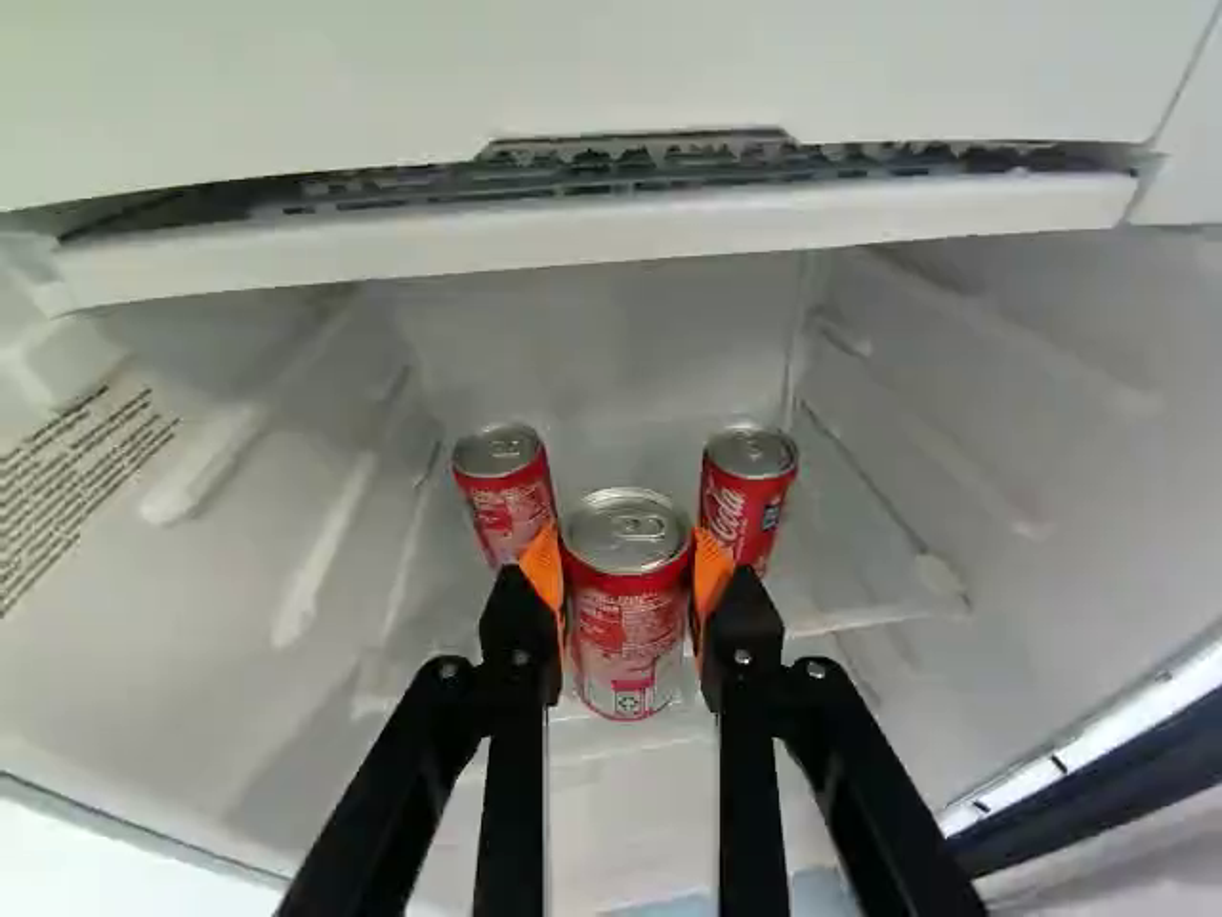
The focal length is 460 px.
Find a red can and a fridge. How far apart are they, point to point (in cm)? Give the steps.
Red can: at (749, 469), depth: about 26.2 cm
Fridge: at (316, 243), depth: about 12.6 cm
Offset across the image: about 16.8 cm
Depth offset = 26.2 - 12.6 = 13.6 cm
Distance = sqrt(offset across the image^2 + depth offset^2) = sqrt(16.8^2 + 13.6^2) = 21.6 cm
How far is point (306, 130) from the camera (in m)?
0.104
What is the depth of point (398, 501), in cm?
35.0
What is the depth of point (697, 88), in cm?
11.1
